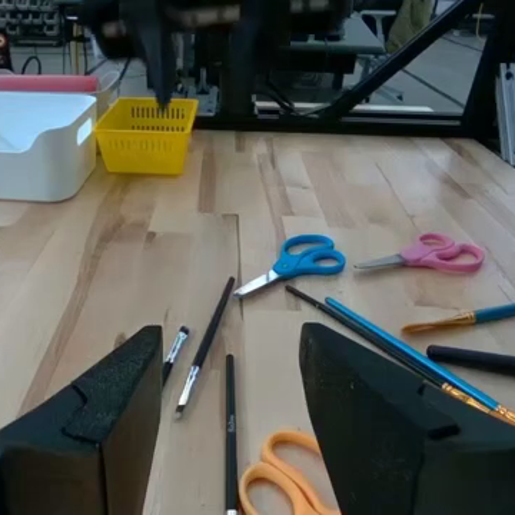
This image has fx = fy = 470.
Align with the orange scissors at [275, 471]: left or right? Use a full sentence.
To line up with the orange scissors at [275, 471], the gripper must shift right.
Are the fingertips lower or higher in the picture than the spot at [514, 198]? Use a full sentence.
The fingertips are lower in the picture.
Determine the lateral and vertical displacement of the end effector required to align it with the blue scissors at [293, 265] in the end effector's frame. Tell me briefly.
The gripper should go 7.5 cm right and 8.0 cm down.
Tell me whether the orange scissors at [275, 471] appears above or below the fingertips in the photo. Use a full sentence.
The orange scissors at [275, 471] appears below the fingertips in the photo.
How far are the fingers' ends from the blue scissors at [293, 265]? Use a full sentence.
Distance from the claw tips to the blue scissors at [293, 265] is estimated at 29.0 cm.
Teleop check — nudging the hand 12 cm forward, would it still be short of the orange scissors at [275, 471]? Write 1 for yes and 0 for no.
0
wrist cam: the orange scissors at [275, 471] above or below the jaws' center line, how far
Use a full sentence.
Measured in the wrist cam image, the orange scissors at [275, 471]'s vertical distance from the end effector's aim line is 12.3 cm down.
